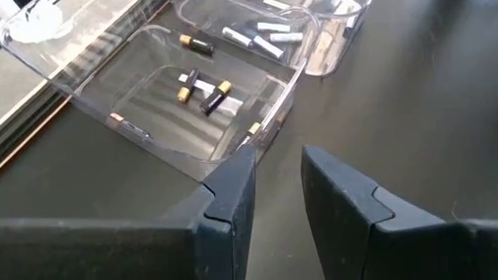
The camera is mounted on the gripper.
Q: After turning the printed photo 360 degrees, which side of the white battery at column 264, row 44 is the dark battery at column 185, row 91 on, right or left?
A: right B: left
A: B: left
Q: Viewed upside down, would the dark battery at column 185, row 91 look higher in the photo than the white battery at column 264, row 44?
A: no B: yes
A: B: yes
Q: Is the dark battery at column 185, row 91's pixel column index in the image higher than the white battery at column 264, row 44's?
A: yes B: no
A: B: no
